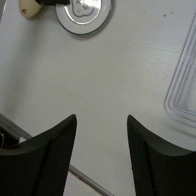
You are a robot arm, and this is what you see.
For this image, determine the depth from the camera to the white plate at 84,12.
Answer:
48.5 centimeters
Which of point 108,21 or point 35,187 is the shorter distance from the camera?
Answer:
Point 35,187
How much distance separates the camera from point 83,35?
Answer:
50.7 centimeters
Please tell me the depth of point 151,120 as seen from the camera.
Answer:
38.4 centimeters
